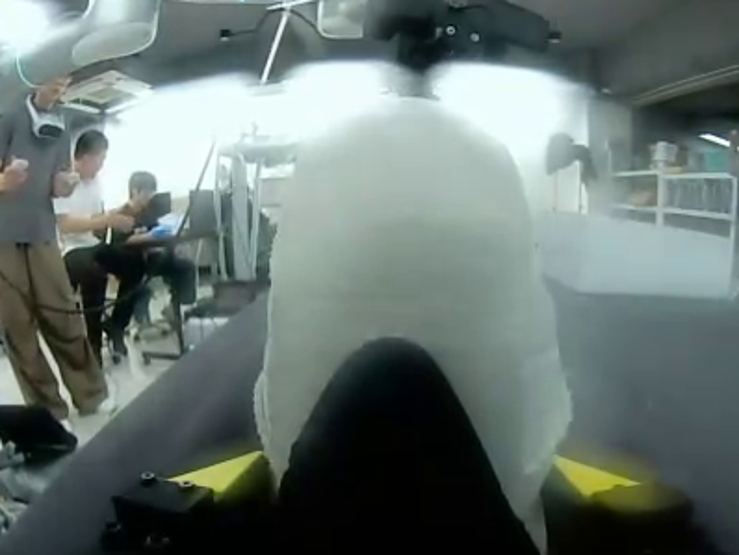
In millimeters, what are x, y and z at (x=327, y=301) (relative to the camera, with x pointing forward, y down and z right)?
(81, 5, -9)

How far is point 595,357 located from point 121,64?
5.502 meters

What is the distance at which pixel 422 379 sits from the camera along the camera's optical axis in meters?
0.073

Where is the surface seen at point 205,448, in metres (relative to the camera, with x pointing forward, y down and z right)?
(0.152, 0.073, -0.075)

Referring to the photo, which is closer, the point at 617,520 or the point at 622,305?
the point at 617,520

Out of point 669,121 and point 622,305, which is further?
point 669,121

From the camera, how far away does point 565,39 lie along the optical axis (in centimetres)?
370.8

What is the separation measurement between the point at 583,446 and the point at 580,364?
0.327ft

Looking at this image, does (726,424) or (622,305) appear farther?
(622,305)

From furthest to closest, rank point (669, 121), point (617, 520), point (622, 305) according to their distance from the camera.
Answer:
point (669, 121), point (622, 305), point (617, 520)

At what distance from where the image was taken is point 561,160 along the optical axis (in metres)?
4.469

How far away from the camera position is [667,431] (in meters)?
0.139

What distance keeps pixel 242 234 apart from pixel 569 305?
2.058 meters

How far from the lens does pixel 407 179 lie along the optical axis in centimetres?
8.0

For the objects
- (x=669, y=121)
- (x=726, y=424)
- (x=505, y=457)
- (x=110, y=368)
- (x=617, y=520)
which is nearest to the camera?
(x=617, y=520)

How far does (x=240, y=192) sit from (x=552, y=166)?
3.968m

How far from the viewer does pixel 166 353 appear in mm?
2170

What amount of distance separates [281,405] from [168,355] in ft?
7.999

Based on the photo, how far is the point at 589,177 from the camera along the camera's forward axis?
14.712 feet

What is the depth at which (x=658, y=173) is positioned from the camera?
328.8 cm

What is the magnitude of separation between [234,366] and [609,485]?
0.746ft

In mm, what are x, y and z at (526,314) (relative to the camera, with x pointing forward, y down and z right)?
(81, 8, 34)

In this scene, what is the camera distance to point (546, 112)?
14.418 ft
